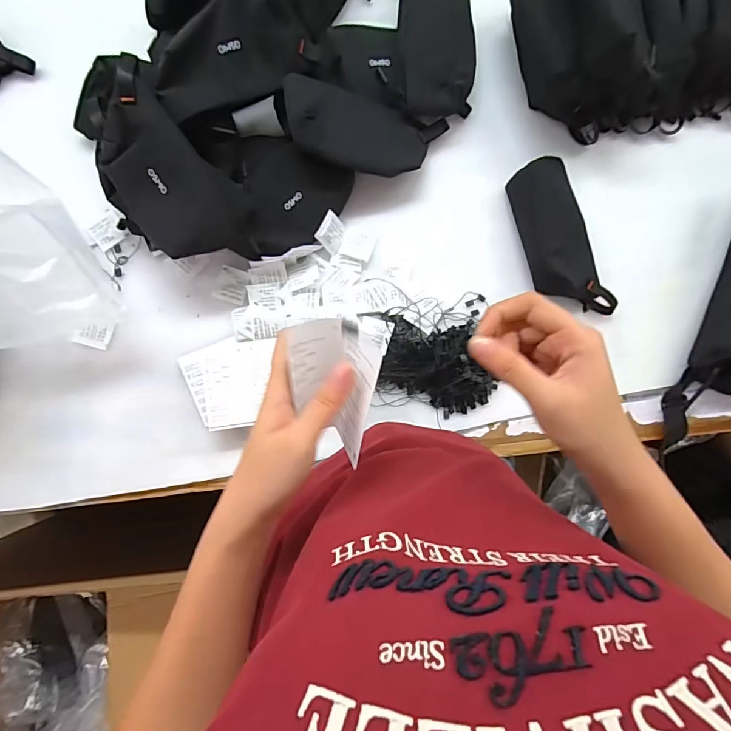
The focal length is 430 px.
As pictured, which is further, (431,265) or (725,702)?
(431,265)

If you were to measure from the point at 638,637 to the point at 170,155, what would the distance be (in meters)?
0.538

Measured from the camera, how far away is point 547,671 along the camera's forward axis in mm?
167

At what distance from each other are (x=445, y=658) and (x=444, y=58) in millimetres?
623

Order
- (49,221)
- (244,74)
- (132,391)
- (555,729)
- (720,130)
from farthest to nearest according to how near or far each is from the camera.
1. (720,130)
2. (132,391)
3. (244,74)
4. (49,221)
5. (555,729)

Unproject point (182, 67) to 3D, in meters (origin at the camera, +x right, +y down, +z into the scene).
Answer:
(-0.192, -0.313, 0.456)

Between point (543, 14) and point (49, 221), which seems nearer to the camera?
point (49, 221)

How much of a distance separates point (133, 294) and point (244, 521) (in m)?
0.397

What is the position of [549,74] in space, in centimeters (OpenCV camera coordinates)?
(22.4, -35.4, 52.7)

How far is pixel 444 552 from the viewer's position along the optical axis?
0.237 meters

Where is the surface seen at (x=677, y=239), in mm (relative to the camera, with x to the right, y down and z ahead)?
(439, -177, 609)

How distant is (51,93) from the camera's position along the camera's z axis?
0.564 m

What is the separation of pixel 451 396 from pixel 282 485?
33.0 cm

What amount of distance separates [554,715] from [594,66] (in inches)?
23.70

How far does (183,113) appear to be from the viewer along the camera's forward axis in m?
0.458

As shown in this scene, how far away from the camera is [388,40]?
1.807 ft

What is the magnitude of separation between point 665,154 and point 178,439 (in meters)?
0.766

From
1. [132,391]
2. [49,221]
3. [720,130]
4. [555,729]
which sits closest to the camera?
[555,729]

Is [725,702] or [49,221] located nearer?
[725,702]

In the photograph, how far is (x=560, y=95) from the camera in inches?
21.15

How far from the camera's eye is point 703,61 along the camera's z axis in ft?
1.828

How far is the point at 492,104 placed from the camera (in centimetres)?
58.9

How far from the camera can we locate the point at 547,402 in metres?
0.255
